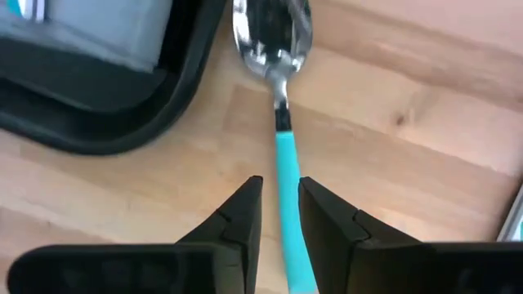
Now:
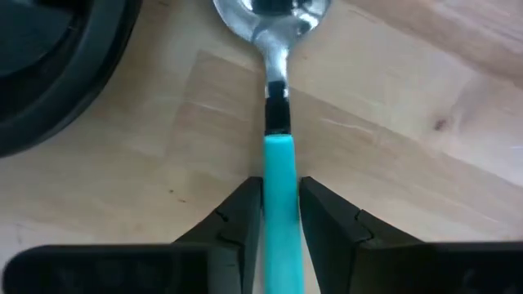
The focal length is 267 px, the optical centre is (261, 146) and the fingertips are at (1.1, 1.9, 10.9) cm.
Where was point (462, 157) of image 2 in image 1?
[422, 143]
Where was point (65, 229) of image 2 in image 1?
[157, 201]
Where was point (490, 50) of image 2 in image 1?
[426, 69]
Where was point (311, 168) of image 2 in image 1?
[311, 156]
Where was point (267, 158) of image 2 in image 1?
[277, 148]
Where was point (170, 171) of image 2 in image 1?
[219, 160]
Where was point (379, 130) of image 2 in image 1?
[356, 127]
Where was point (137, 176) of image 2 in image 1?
[200, 165]
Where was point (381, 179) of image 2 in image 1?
[362, 162]
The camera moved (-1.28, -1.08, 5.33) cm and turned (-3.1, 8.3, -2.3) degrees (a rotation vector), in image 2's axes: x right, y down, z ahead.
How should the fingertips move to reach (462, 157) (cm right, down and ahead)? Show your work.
In image 1: (422, 143)
Lens distortion: small
Without the rotation = (422, 143) rotated by (3.1, -8.3, 2.3) degrees = (374, 135)
Shift in x = 374 - 462 = -88 px
Pixels from centre = 374 - 261 = 113 px
Depth = (focal length · move right - pixels from centre · move ahead) / shift = (267 · (-1.28) - 113 · 5.33) / (-88) = (-341.76 - 602.29) / (-88) = -944.05 / (-88) = 10.7 cm
Right of the camera ≈ 8.2 cm
Down from the camera ≈ 0.5 cm
Offset = (right, down, depth) - fingertips = (8.2, 0.5, 10.7) - (1.1, 1.9, 10.9) = (7.1, -1.4, -0.2) cm
Between the fingers? no
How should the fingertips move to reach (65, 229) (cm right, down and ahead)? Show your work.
In image 1: (157, 201)
Lens distortion: small
Without the rotation = (157, 201) rotated by (3.1, -8.3, 2.3) degrees = (109, 184)
Shift in y = 184 - 229 = -45 px
Pixels from centre = 184 - 146 = 38 px
Depth = (focal length · move down - pixels from centre · move ahead) / shift = (267 · (-1.08) - 38 · 5.33) / (-45) = (-288.36 - 202.54) / (-45) = -490.9 / (-45) = 10.9 cm
Right of the camera = (x - centre x) · depth / focal length = (65 - 261) · 10.9 / 267 = -8.0 cm
Down from the camera = (y - centre y) · depth / focal length = (229 - 146) · 10.9 / 267 = 3.4 cm
Offset = (right, down, depth) - fingertips = (-8.0, 3.4, 10.9) - (1.1, 1.9, 10.9) = (-9.1, 1.5, 0.0) cm
Between the fingers? no
